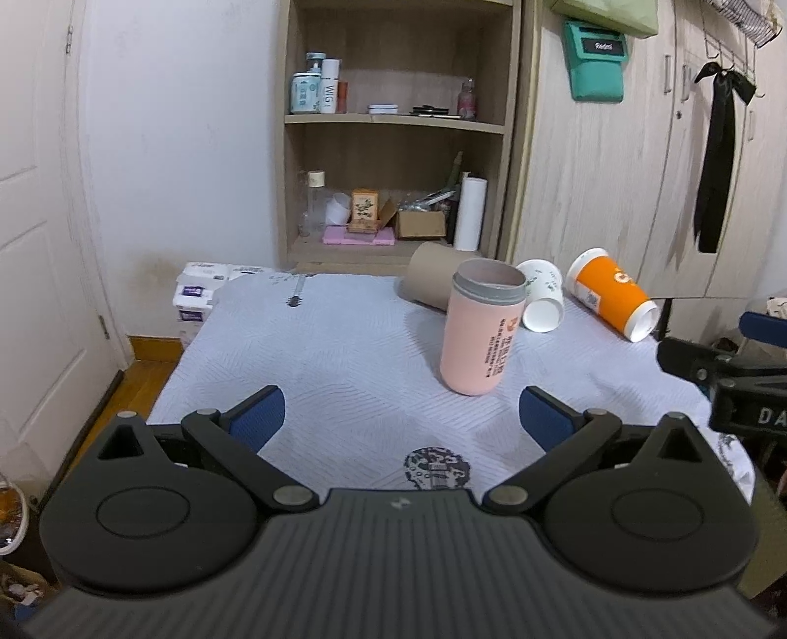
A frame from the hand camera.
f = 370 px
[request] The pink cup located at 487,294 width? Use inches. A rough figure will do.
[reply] Around 2 in across.
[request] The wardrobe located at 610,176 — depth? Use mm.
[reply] 680 mm.
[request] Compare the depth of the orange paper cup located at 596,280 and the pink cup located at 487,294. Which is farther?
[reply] That's the orange paper cup.
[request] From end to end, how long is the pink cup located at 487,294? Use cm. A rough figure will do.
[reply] Maybe 12 cm.
